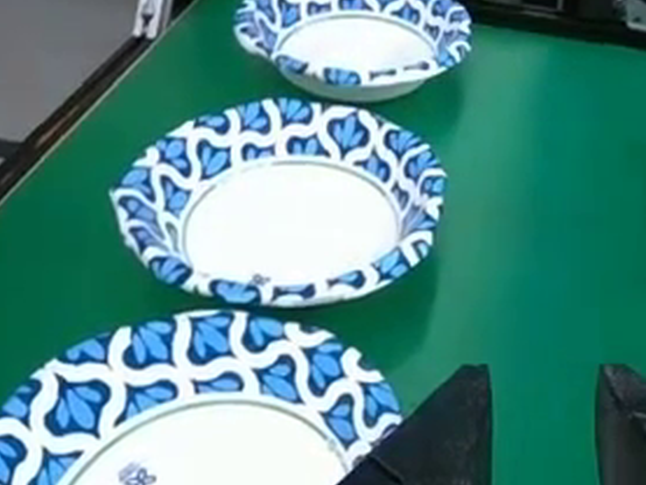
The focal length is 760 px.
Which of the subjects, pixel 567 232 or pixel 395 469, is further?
pixel 567 232

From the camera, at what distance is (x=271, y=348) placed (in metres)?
0.364

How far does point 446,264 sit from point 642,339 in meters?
0.125

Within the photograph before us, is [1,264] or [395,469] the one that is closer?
[395,469]

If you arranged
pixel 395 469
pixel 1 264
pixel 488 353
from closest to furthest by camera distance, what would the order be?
pixel 395 469, pixel 488 353, pixel 1 264

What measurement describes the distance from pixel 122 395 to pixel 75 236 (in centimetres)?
15.4

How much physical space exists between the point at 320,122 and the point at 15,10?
8.133ft

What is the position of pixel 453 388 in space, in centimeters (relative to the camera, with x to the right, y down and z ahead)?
(1.7, 1.9, 9.5)

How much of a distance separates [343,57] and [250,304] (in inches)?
12.58

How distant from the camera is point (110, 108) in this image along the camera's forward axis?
0.599 metres

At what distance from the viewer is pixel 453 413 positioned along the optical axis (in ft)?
0.281

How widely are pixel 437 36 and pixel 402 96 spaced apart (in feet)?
0.237

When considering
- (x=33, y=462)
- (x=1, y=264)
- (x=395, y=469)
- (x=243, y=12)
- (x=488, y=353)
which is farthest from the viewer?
(x=243, y=12)

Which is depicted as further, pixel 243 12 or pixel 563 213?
pixel 243 12

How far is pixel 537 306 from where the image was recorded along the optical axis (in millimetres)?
427

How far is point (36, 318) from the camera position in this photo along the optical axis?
43.9 cm

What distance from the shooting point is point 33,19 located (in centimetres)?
266.7

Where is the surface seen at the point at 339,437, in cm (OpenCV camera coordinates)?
(0.8, 8.8, 34.3)

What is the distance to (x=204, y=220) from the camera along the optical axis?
18.93 inches

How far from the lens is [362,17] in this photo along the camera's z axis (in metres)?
0.686

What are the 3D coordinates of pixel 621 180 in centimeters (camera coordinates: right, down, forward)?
(21.4, -4.5, 51.7)

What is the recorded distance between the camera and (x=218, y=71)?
0.640 meters

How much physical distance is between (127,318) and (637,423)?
0.383 meters
